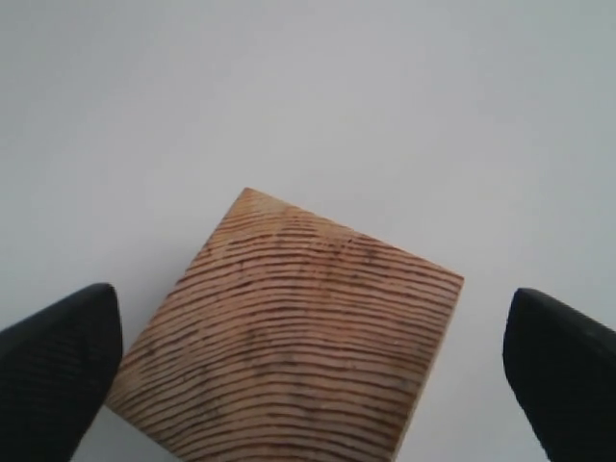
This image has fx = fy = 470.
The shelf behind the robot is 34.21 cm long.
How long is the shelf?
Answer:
34.21 cm
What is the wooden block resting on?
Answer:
A plain, pale grey surface
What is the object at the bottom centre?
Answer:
A wooden block with dark grain lines
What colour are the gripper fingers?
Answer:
The gripper fingers are black.
